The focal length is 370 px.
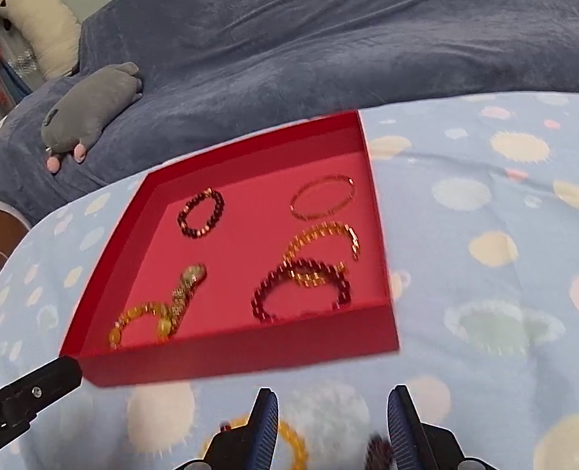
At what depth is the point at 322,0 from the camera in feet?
3.44

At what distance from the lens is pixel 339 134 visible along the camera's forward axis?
0.37 meters

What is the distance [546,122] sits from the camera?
338 millimetres

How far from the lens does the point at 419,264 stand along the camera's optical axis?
0.25m

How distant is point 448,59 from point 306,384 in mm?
827

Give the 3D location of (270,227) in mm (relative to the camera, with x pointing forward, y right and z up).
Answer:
(332, -17, 7)

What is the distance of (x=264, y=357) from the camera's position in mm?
208

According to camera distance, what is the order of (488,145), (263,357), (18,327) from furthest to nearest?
1. (18,327)
2. (488,145)
3. (263,357)

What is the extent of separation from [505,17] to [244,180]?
3.203 ft

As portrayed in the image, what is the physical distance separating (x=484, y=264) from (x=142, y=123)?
102.1cm

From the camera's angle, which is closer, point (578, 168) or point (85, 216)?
point (578, 168)

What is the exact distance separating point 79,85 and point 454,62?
117.4 centimetres

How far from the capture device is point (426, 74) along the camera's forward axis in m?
0.78

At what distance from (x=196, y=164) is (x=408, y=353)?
301 millimetres

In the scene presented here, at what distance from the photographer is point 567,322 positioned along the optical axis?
0.562 ft

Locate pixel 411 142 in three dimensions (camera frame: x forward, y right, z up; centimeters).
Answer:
(37.2, 12.4, 10.1)

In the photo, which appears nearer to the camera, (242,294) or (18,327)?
(242,294)

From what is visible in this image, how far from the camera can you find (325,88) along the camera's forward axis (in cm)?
84.1

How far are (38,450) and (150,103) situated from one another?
1.12m

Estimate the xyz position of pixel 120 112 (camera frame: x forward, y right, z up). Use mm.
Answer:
(1196, -600, 456)

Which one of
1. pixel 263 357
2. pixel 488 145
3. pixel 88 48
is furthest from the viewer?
pixel 88 48

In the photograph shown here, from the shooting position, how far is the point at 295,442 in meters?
0.18

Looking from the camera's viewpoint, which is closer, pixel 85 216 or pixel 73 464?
pixel 73 464
